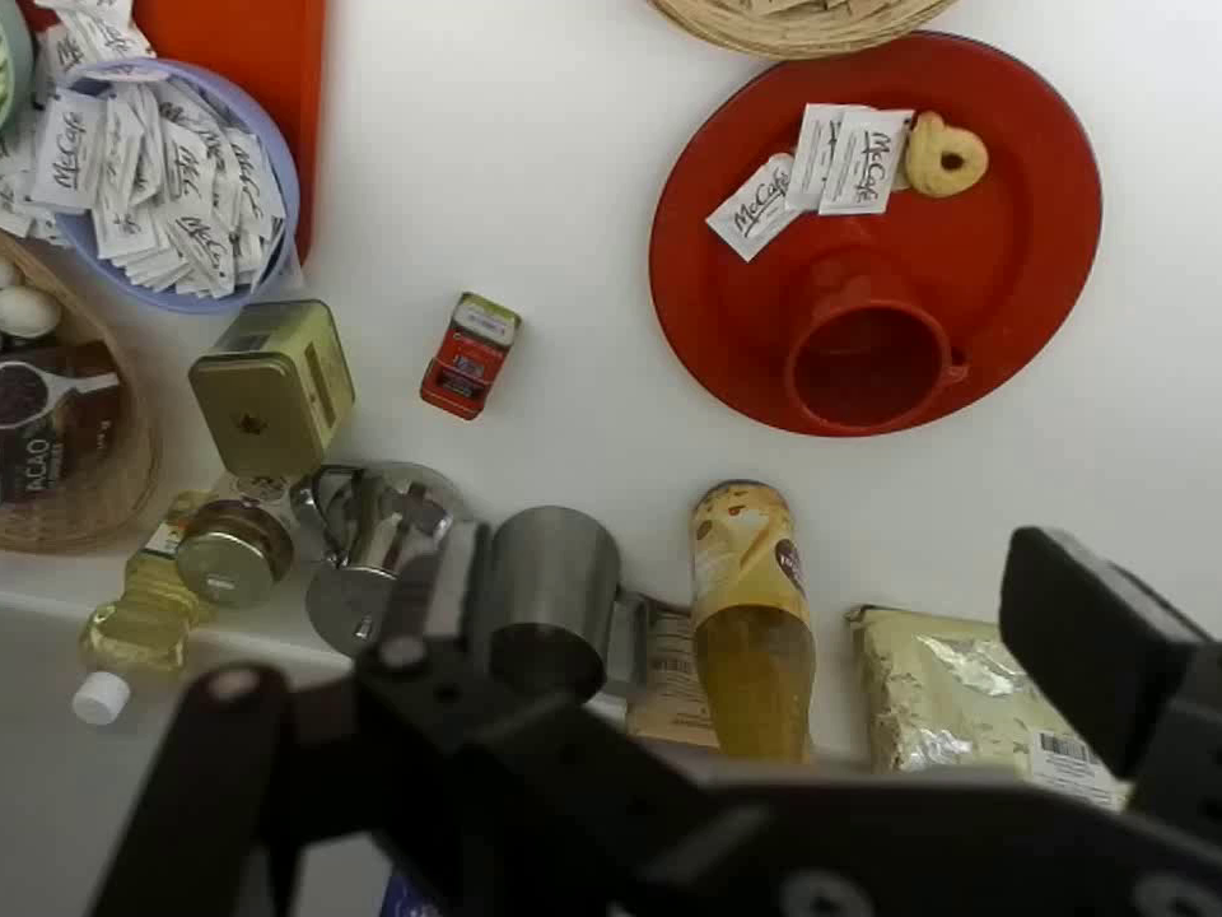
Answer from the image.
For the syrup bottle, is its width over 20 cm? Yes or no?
No.
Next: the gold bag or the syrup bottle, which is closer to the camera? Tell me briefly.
Closer: the syrup bottle
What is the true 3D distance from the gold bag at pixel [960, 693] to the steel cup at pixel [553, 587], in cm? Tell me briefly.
Close to 32.0 cm.
